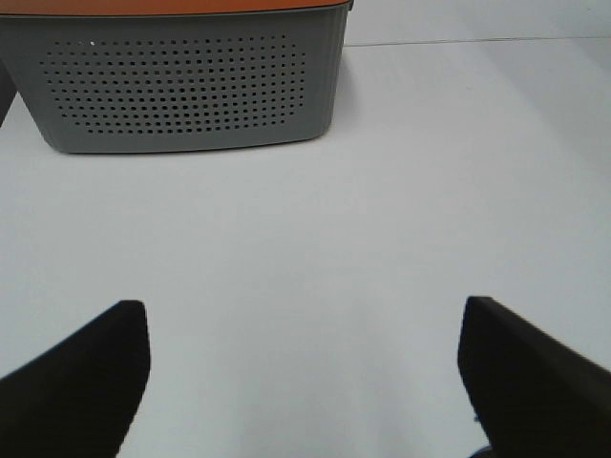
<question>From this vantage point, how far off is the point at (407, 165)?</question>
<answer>541 millimeters</answer>
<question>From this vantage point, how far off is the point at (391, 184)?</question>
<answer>519 millimeters</answer>
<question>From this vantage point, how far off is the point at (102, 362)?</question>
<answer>95 millimeters</answer>
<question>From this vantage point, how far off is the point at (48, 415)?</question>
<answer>75 millimeters</answer>
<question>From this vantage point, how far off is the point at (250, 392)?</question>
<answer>359 millimeters</answer>
